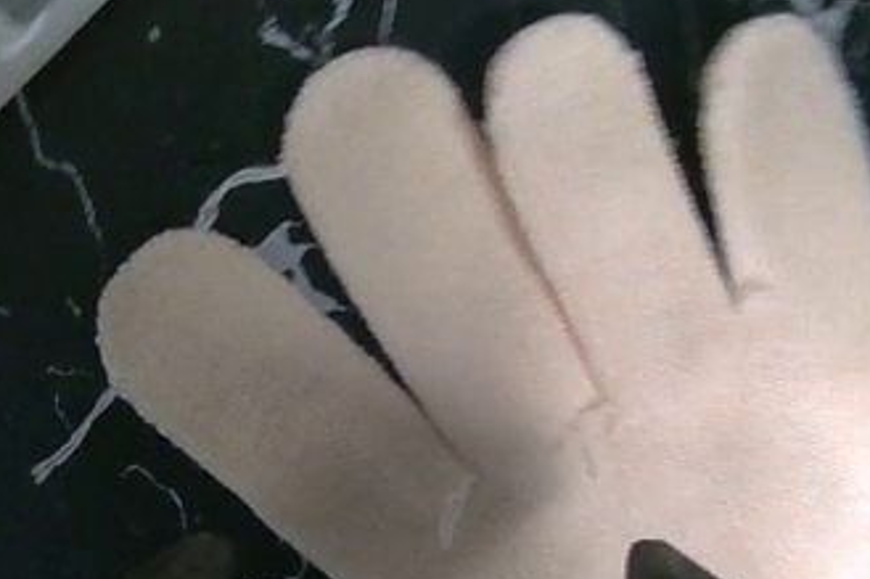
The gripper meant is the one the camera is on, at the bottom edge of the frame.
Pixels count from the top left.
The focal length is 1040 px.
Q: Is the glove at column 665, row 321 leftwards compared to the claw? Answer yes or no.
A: No
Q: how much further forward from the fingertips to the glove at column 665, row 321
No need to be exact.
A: Moving straight along its axis, the tool tip reaches the level of the glove at column 665, row 321 after 4 cm.
